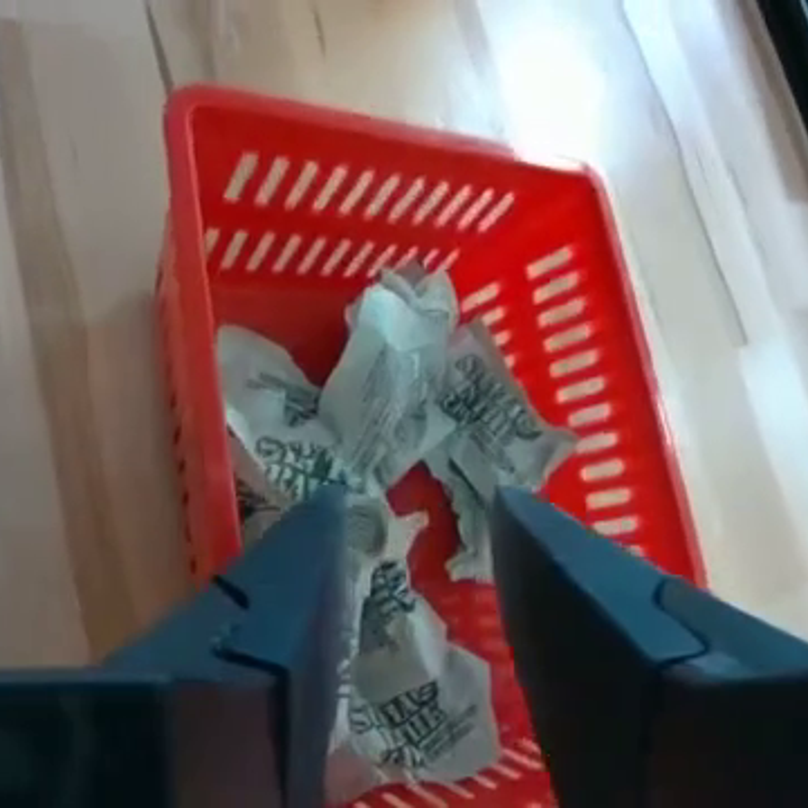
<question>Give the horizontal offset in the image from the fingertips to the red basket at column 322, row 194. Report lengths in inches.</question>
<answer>left by 0.8 in</answer>
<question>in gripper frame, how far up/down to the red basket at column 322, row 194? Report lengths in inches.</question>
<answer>up by 1.6 in</answer>
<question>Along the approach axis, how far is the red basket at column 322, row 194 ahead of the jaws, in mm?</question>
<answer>roughly 73 mm</answer>
